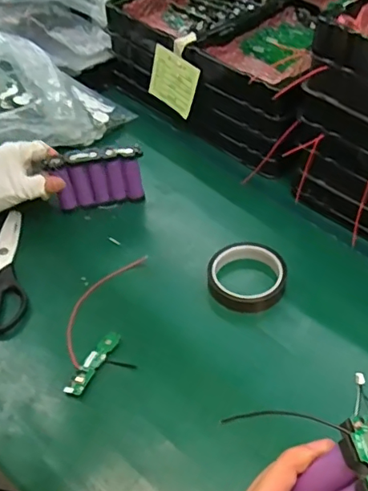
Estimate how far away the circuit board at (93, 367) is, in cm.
53.1
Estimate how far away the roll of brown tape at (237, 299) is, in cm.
60.9
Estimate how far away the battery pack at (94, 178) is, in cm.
65.0
